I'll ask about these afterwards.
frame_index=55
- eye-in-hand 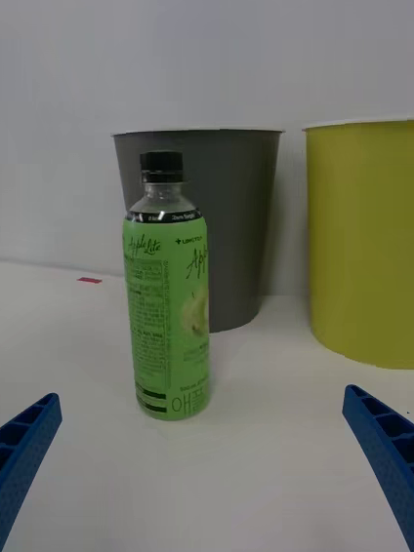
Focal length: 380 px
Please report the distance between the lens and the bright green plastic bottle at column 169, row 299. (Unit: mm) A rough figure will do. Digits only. 269
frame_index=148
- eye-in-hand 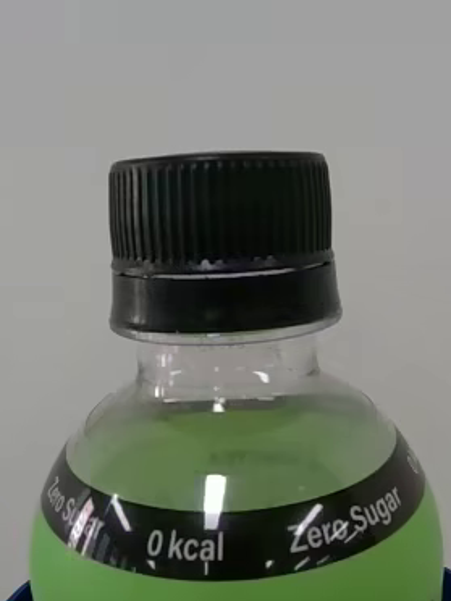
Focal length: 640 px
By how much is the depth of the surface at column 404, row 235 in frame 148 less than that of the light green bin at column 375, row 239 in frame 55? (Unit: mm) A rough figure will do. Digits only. 130
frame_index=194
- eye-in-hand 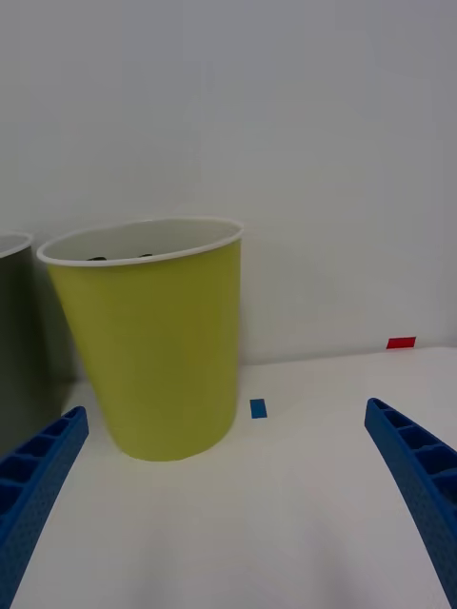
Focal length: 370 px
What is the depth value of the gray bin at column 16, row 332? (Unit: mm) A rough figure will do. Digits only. 383
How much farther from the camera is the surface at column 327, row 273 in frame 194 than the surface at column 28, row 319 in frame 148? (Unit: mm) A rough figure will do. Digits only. 290
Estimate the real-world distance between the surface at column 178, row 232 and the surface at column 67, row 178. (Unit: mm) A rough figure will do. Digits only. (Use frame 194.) 145
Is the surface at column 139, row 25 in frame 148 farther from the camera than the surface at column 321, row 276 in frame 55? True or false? False.
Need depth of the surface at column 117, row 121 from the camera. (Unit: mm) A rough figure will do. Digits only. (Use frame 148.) 227
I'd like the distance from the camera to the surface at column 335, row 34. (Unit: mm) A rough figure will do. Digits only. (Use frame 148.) 212
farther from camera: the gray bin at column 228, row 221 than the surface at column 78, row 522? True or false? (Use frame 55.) True.
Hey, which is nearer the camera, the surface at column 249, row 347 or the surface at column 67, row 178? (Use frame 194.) surface at column 67, row 178
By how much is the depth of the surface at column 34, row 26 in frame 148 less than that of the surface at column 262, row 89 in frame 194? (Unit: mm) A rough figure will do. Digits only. 197
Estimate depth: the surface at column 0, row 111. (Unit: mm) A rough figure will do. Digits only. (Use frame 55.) 646
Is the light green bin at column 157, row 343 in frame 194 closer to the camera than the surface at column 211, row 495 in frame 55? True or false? False.
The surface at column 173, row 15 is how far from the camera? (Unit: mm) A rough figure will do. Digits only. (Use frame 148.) 222
